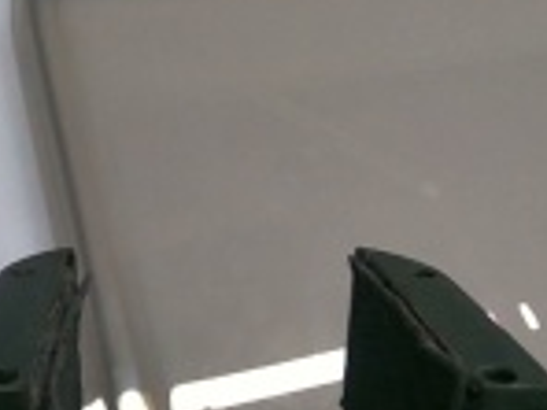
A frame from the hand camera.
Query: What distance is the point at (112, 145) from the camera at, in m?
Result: 0.154 m
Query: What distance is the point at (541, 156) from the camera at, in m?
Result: 0.187 m
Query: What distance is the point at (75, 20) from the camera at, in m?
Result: 0.167 m
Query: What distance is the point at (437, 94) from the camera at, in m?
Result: 0.188 m
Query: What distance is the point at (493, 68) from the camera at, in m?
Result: 0.198 m
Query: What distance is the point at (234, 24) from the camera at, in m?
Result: 0.180 m
